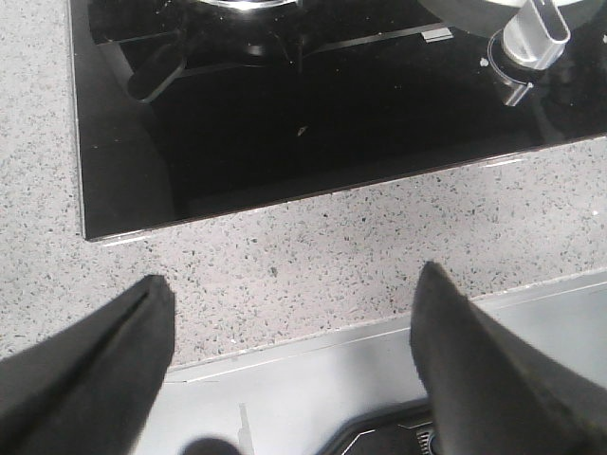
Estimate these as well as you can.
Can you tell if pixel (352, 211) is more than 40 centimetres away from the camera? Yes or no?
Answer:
No.
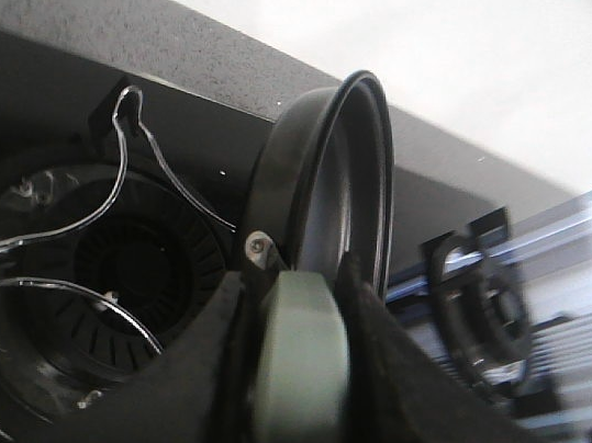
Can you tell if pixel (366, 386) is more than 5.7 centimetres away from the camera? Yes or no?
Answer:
Yes.
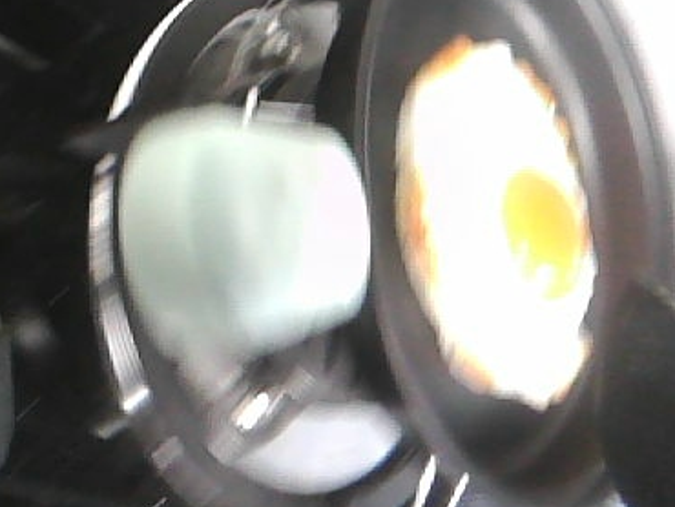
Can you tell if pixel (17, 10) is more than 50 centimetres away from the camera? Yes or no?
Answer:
No.
